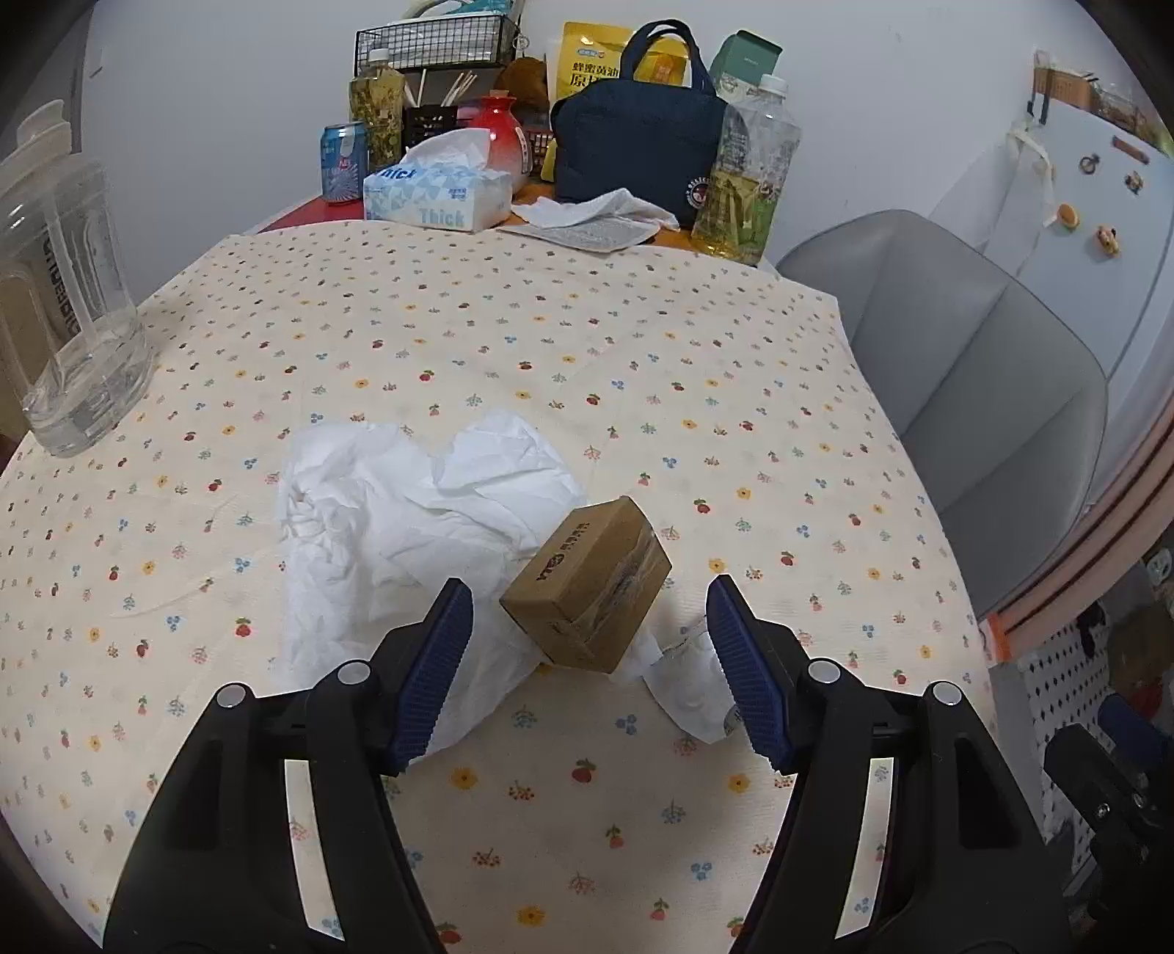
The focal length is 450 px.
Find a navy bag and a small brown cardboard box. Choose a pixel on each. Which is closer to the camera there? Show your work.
Navy bag: pixel (629, 133), depth ~ 41.9 cm
Small brown cardboard box: pixel (593, 581), depth ~ 12.0 cm
Depths: 12.0 < 41.9
Answer: small brown cardboard box
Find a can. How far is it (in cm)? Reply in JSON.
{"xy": [344, 144], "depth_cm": 39.4}
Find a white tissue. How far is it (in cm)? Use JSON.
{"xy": [548, 213], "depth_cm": 45.4}
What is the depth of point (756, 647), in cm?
8.4
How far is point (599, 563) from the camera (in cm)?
12.3
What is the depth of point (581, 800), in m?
0.110
